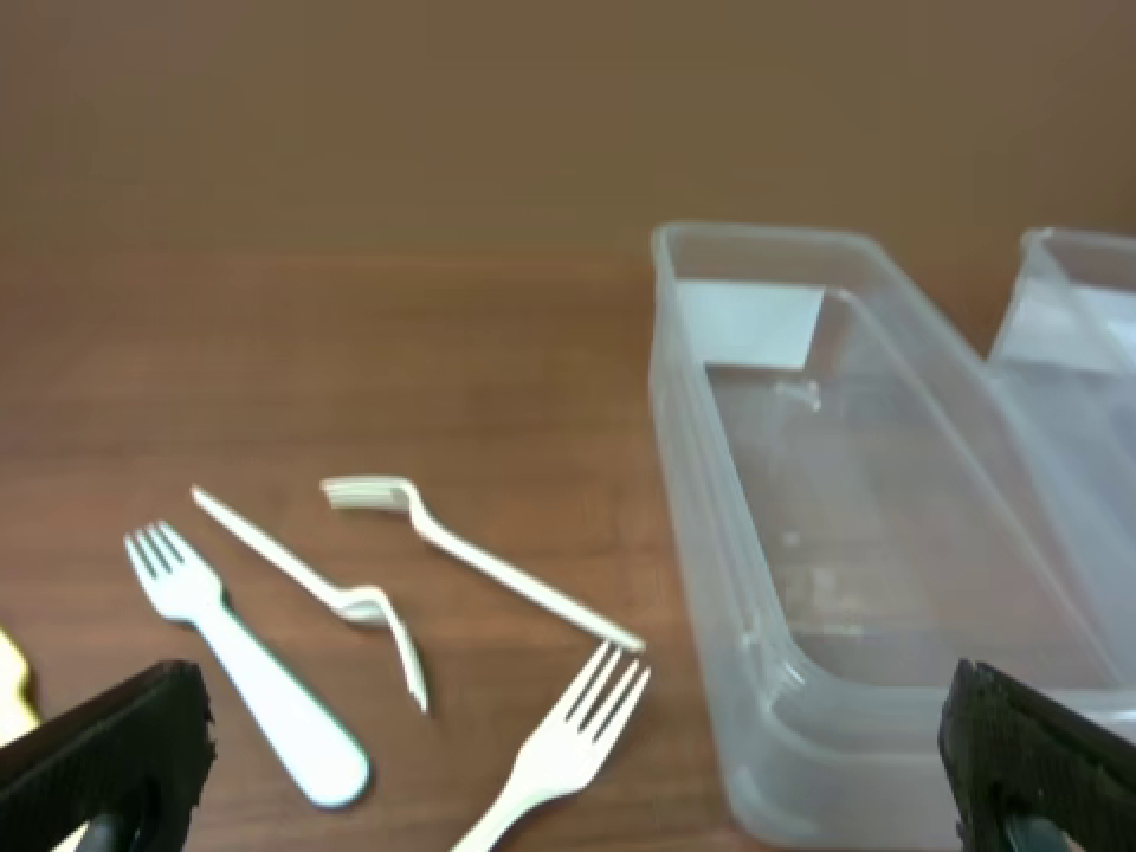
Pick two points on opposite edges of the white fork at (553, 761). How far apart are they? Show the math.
Physical size ≈ 2.7 cm
Edge pixels: (525, 742), (588, 785)
Size in the image = √((588 − 525)² + (785 − 742)²) = 76 px
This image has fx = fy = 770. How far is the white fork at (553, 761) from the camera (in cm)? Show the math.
Distance = focal length × physical size ÷ size in the image = 770 × 2.7 ÷ 76 = 27.4 cm
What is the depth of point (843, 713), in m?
0.204
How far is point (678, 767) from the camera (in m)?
0.282
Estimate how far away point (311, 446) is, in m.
0.413
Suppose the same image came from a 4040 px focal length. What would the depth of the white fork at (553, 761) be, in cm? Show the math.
Distance = focal length × physical size ÷ size in the image = 4040 × 2.7 ÷ 76 = 143.5 cm
